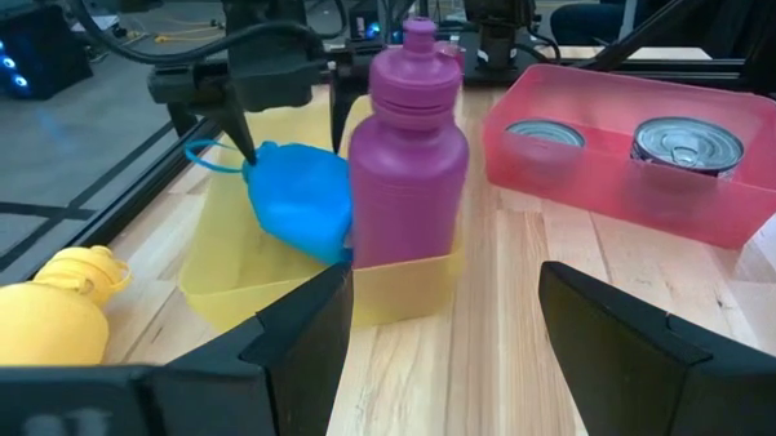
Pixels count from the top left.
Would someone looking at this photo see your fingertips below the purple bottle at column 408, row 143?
Yes.

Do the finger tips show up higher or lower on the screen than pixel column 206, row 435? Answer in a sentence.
In the frame, the finger tips appear higher than pixel column 206, row 435.

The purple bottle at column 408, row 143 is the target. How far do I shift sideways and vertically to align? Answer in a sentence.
The horizontal and vertical correction to target the purple bottle at column 408, row 143 is 15 millimeters left and 9 millimeters up.

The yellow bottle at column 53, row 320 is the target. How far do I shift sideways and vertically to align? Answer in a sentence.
The horizontal and vertical correction to target the yellow bottle at column 53, row 320 is 235 millimeters left and 98 millimeters down.

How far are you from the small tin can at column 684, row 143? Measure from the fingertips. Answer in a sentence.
The straight-line distance between the gripper tips and the small tin can at column 684, row 143 is 352 millimeters.

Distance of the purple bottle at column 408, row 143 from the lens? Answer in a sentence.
Measured from the camera, the purple bottle at column 408, row 143 is 236 millimeters away.

